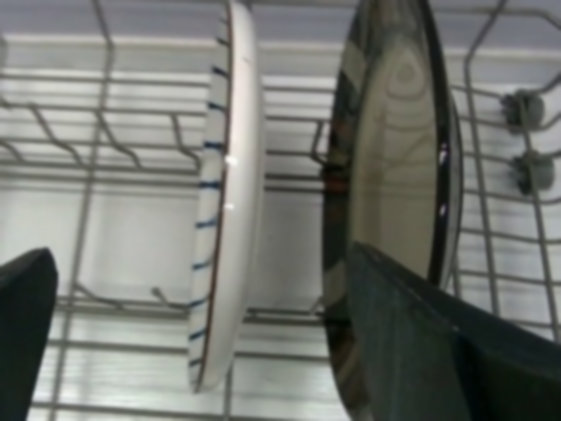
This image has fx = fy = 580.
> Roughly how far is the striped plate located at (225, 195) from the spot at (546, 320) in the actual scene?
285 millimeters
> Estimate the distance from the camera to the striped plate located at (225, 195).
209 millimeters
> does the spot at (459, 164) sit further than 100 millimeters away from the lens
yes
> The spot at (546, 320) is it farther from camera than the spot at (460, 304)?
yes
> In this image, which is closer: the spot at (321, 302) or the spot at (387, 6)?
the spot at (387, 6)
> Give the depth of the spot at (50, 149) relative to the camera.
431 millimeters
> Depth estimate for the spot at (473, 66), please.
467 millimeters
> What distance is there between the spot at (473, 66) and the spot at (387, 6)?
212 millimeters
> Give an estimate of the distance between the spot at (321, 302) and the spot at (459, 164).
209 millimeters
